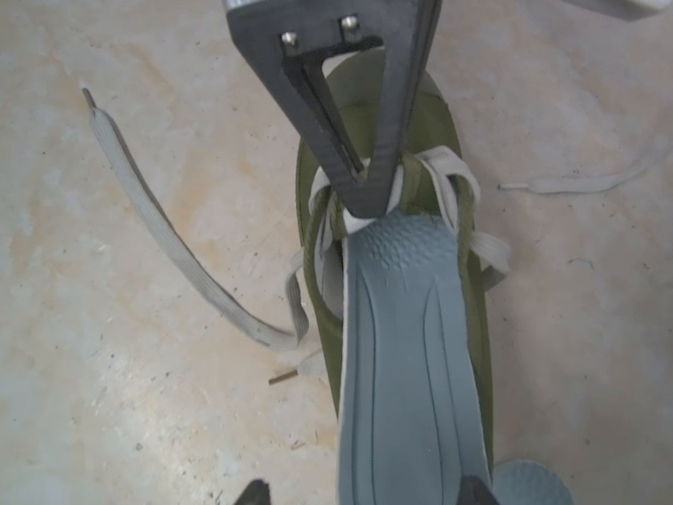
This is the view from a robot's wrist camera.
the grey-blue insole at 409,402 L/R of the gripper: right
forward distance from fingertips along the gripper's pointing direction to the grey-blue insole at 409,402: 5.4 centimetres
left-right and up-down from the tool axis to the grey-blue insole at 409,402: right by 1.6 centimetres, down by 2.8 centimetres
